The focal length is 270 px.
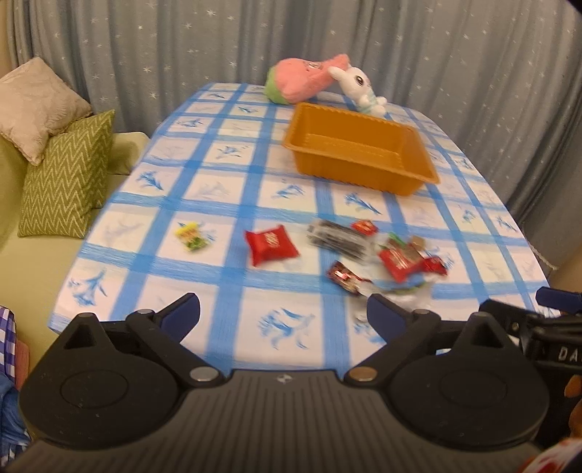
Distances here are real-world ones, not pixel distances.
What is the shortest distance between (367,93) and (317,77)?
0.144 metres

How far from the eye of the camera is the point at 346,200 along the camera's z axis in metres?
0.430

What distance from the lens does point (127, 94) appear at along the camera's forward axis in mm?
900

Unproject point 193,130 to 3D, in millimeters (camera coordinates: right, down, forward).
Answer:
(-198, -220, 548)

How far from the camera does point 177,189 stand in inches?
15.99

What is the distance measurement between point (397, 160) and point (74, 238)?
0.961m

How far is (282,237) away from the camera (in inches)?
13.17

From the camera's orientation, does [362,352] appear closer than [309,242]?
Yes

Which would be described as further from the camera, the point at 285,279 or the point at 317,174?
the point at 317,174

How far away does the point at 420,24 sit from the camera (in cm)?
67.1

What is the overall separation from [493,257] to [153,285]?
0.526m

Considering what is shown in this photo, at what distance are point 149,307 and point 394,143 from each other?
0.563 m

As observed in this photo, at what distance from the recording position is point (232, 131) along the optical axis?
55.8cm

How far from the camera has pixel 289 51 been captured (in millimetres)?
836

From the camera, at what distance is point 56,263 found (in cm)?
62.3

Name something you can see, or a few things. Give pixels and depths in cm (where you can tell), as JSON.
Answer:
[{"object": "orange rectangular plastic tray", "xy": [411, 171]}, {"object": "green zigzag-patterned cushion", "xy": [67, 178], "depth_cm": 65.8}, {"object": "white plush rabbit", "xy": [358, 87], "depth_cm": 62.0}, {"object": "pale green sofa", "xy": [22, 277]}, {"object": "grey star-printed curtain", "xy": [182, 44], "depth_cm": 75.7}, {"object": "small yellow-and-green packet", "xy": [190, 237], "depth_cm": 33.4}]

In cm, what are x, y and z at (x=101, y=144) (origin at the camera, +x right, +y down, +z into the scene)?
(-65.4, -30.8, 77.9)

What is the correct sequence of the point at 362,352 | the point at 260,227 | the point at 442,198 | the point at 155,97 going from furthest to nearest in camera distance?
the point at 155,97
the point at 442,198
the point at 260,227
the point at 362,352
